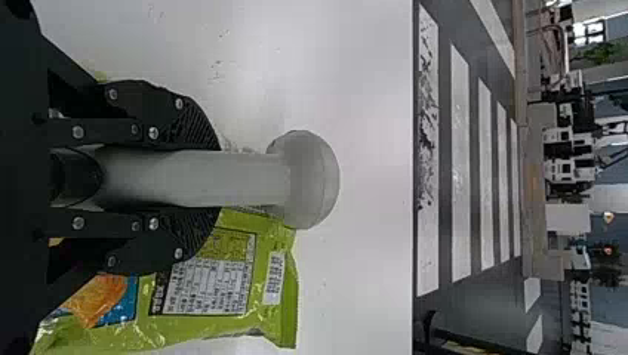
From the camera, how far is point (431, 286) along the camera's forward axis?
2476mm

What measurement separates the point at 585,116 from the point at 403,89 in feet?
32.286

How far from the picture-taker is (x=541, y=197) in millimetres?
6343

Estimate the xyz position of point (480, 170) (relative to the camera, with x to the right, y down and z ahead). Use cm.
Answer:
(184.2, -6.1, 365.5)

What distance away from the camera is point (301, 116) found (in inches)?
14.06

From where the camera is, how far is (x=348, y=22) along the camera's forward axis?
1.435ft

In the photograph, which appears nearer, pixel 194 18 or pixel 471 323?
pixel 194 18

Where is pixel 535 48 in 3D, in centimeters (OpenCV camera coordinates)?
(452.1, -268.4, 666.2)

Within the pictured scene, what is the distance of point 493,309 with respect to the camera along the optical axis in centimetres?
389.0

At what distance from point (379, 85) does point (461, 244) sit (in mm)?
2952

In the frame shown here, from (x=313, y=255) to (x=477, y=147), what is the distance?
12.312 ft

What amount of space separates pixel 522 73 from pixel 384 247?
662.2 cm

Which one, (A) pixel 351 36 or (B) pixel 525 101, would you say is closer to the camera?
(A) pixel 351 36

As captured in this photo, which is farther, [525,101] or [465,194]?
[525,101]

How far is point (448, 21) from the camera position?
9.994ft

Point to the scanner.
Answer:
(308, 181)

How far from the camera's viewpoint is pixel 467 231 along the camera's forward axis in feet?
10.553

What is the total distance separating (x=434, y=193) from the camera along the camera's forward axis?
261.0cm
